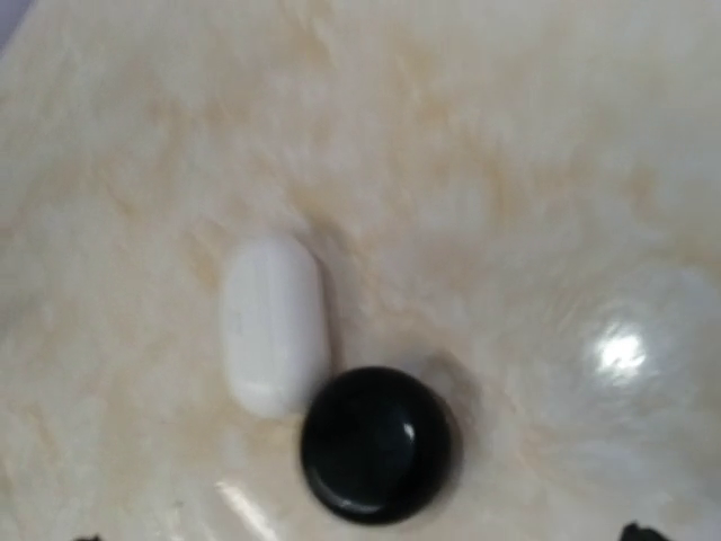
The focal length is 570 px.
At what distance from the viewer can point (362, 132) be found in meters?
0.230

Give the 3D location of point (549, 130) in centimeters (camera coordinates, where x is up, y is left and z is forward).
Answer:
(4.8, -6.6, 18.6)

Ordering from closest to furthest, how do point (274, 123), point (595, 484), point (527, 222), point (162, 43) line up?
point (595, 484) < point (527, 222) < point (274, 123) < point (162, 43)

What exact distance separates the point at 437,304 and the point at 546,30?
0.356 feet

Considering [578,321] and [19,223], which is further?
[19,223]

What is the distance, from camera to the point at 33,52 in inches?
19.30

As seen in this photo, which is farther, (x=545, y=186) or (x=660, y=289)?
(x=545, y=186)

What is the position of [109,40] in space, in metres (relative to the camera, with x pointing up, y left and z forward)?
(0.173, 0.184, 0.394)

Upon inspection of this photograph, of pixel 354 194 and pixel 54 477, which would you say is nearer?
pixel 354 194

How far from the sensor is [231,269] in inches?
8.52

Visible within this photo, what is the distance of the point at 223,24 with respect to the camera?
311 millimetres

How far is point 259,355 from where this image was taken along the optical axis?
0.197 metres

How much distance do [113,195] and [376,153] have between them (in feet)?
0.584

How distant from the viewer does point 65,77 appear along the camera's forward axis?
0.419m

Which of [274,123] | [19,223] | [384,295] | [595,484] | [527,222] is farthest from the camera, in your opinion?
[19,223]

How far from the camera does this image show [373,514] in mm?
163

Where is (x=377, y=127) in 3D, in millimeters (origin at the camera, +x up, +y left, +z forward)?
(57, -9, 226)

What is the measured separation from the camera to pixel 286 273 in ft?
0.667

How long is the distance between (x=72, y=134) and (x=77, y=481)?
0.783 feet

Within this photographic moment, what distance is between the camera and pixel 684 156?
16.0 centimetres

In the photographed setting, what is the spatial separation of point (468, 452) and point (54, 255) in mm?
287

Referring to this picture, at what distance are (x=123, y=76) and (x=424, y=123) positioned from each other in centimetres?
24.5
